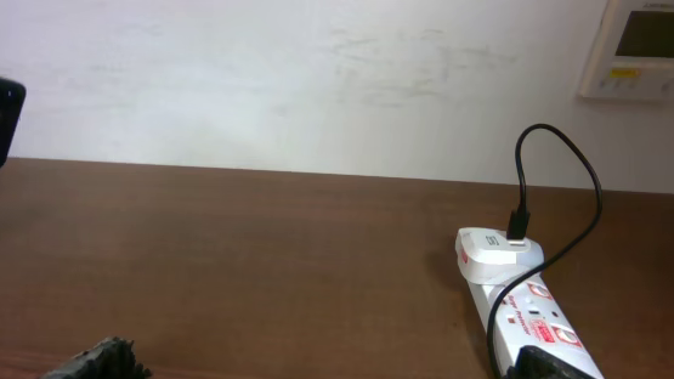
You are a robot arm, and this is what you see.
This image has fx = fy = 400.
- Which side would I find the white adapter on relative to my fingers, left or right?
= right
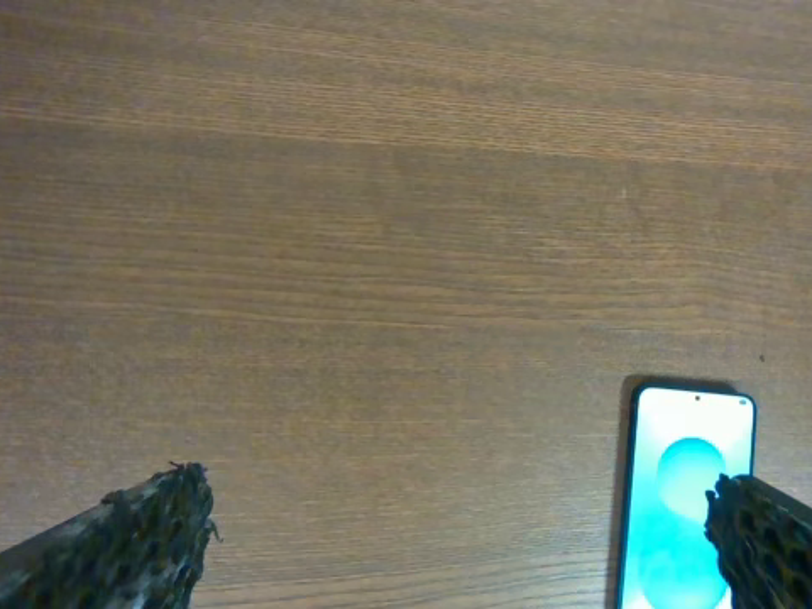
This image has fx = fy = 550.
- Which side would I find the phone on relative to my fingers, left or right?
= right
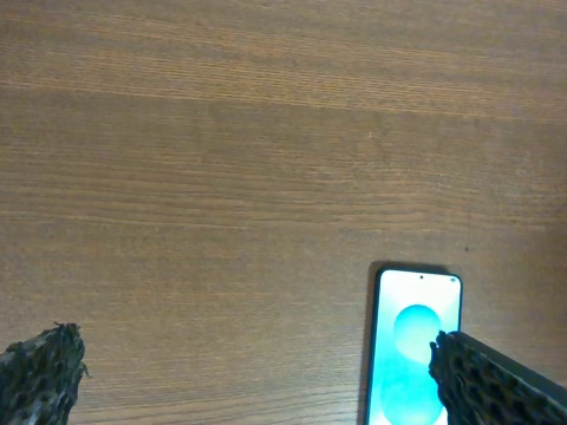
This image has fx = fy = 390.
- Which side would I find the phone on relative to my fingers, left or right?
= right
